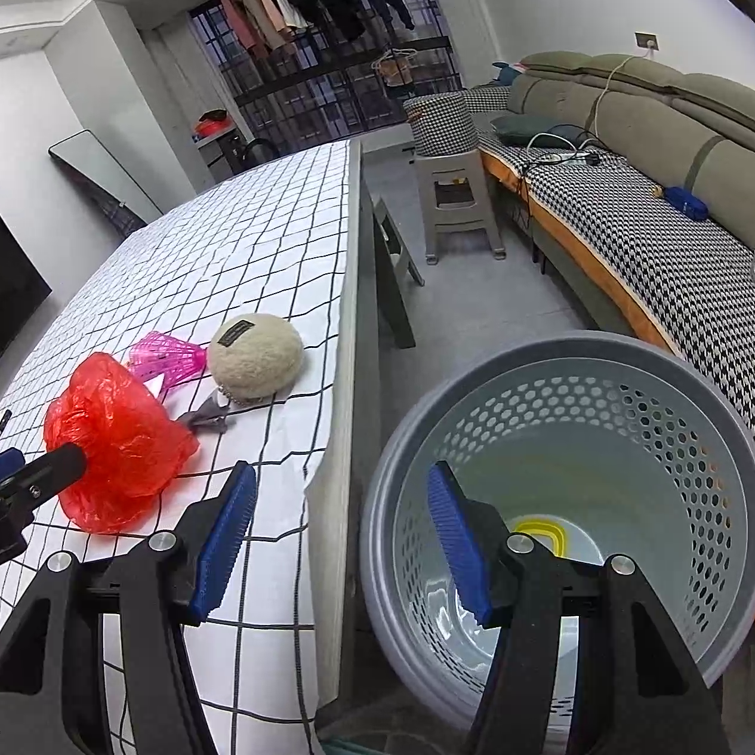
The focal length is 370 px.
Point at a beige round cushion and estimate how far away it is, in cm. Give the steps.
Position in the image: (255, 354)
Endpoints: (212, 376), (297, 333)
Size in pixels = √((297 - 212)² + (376 - 333)²) = 95 px
Actual size ≈ 6.3 cm
Depth = focal length · actual size / size in pixels = 370 · 6.3 / 95 = 24.5 cm
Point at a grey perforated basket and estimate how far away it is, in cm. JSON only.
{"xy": [596, 441], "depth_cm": 26.1}
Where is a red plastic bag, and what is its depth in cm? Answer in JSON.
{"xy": [105, 411], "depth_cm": 18.8}
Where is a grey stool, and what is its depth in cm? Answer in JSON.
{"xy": [450, 206], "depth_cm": 141.4}
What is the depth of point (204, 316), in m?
0.36
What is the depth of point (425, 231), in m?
1.53
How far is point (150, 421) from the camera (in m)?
0.20
